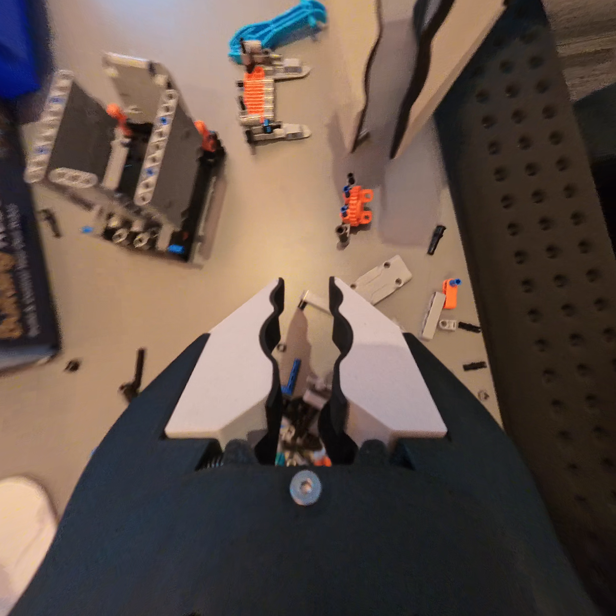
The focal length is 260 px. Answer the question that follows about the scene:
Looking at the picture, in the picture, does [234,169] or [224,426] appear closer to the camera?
[224,426]

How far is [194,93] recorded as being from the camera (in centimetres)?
22.9

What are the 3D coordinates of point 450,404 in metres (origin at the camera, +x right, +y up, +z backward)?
(0.038, -0.026, -0.069)

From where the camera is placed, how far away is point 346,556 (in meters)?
0.04

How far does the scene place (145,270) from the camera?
218 mm

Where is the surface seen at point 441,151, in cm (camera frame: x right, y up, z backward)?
(11.3, 13.3, -21.9)

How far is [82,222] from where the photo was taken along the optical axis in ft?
0.73

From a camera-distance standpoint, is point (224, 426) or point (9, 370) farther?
point (9, 370)

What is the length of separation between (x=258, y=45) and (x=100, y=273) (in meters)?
0.23

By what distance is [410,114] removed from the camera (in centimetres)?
13.0

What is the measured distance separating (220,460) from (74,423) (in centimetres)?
22.9

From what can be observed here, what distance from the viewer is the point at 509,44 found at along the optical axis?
0.667 feet

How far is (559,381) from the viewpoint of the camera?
0.597 feet

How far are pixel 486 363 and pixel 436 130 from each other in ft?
0.65

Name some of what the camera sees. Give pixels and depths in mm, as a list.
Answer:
- short grey beam (315,302): 204 mm
- dark booklet (19,267): 197 mm
- flat grey panel (381,278): 206 mm
- black perforated board (533,233): 191 mm

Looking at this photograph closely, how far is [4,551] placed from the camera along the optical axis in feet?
0.66
